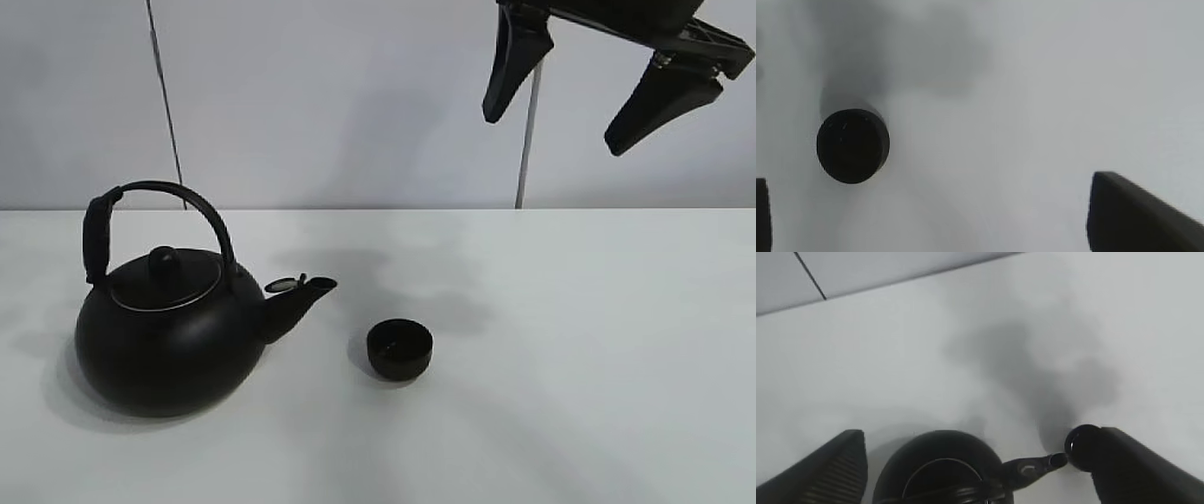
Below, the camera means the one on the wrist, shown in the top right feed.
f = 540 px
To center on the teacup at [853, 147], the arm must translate left.
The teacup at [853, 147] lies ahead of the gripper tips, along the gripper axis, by 18 cm.
